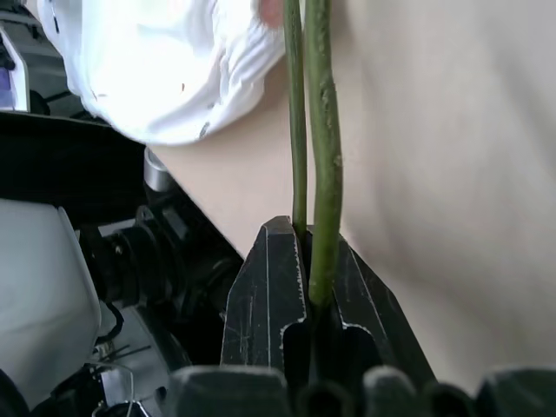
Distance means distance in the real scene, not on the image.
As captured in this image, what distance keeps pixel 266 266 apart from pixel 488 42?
82 millimetres

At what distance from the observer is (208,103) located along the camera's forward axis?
0.503 ft

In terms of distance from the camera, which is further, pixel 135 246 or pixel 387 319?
pixel 135 246

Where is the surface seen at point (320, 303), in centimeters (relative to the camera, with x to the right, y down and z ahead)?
(0.9, 1.9, 6.5)

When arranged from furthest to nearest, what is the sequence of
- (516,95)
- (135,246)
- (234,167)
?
1. (135,246)
2. (234,167)
3. (516,95)

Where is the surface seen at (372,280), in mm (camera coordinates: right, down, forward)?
(20, 15, 69)

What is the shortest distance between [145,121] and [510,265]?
0.629 feet

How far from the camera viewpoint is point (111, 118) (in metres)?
0.25

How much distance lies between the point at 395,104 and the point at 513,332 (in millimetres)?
75

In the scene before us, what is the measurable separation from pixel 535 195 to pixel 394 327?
6.0cm

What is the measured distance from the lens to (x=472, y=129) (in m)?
0.10

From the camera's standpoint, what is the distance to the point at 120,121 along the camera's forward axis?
0.24 metres

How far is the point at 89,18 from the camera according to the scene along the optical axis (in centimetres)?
25.4

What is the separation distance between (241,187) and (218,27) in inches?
2.79

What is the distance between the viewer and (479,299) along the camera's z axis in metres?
0.10

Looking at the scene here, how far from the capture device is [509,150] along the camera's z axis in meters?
0.09

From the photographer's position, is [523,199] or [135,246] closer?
[523,199]

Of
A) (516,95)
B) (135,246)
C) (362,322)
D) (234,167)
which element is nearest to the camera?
(362,322)

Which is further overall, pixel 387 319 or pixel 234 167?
pixel 234 167

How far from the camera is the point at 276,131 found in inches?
5.64

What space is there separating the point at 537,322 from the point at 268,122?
113 mm

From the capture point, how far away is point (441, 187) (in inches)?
4.08

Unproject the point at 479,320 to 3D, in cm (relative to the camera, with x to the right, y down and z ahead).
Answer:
(6.3, 3.5, 10.3)
